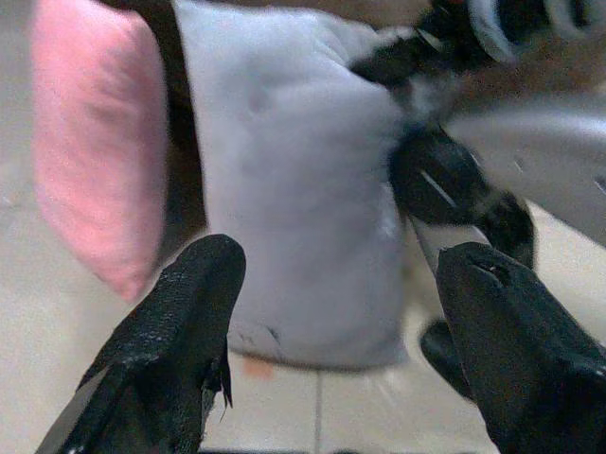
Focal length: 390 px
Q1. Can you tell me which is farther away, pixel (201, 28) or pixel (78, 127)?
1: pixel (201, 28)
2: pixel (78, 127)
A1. 2

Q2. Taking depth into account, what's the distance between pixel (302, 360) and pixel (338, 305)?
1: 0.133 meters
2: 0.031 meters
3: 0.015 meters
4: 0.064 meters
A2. 1

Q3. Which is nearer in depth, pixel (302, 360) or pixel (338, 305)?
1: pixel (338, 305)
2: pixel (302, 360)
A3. 1

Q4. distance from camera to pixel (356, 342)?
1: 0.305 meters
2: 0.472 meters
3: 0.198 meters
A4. 2

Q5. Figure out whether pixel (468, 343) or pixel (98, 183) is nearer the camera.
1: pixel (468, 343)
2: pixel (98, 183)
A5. 1

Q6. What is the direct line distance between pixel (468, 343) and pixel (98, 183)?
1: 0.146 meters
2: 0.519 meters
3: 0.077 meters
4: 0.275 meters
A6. 2

